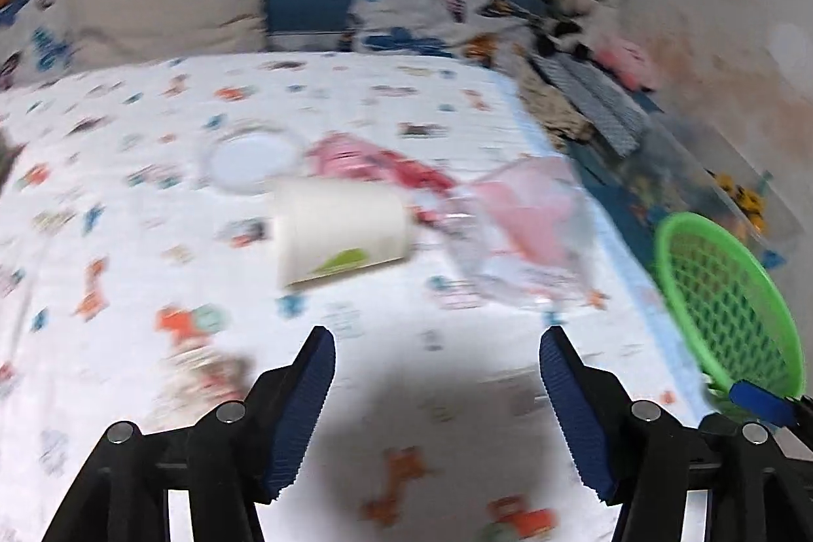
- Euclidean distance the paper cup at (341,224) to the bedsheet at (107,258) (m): 0.18
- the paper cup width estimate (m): 0.06
